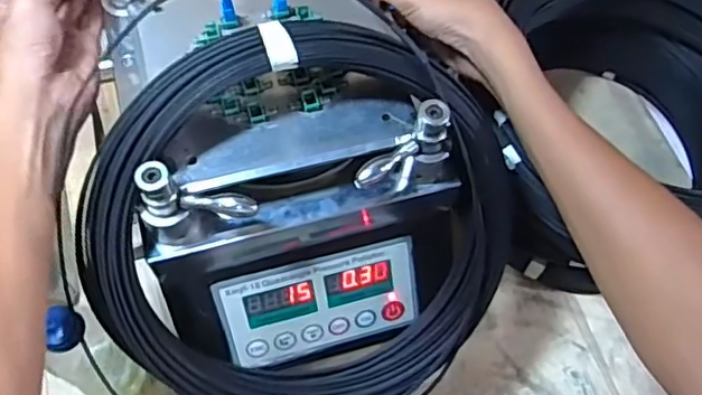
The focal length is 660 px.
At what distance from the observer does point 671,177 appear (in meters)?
0.768

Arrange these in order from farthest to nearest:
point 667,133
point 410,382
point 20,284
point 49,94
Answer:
point 667,133 → point 410,382 → point 49,94 → point 20,284

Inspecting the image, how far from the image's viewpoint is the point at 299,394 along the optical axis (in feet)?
1.594

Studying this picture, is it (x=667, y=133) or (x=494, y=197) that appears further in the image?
(x=667, y=133)

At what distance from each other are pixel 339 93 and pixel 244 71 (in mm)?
80

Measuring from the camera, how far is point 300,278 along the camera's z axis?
487mm

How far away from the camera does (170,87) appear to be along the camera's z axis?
395 mm

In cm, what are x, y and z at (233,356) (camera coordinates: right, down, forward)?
(-9.1, 12.3, 50.8)

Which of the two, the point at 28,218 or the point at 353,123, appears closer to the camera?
the point at 28,218

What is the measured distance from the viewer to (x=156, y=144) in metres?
0.395

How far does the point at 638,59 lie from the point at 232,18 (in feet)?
1.740

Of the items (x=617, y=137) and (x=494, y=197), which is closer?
(x=494, y=197)

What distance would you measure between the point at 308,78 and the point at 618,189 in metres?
0.212

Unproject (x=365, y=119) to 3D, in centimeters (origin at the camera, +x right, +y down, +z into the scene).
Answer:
(1.0, -5.2, 44.0)

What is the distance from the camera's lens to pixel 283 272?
485mm

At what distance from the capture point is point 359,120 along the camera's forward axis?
440mm

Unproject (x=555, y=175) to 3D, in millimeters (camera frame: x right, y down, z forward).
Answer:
(131, -14, 418)

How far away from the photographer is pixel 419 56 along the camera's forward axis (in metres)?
0.409

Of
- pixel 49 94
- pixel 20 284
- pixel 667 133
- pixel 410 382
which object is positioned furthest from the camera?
pixel 667 133

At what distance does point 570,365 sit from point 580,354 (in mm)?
16

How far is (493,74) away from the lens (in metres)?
0.455

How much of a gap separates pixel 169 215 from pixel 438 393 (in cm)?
34.4

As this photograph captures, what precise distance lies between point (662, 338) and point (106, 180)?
338mm
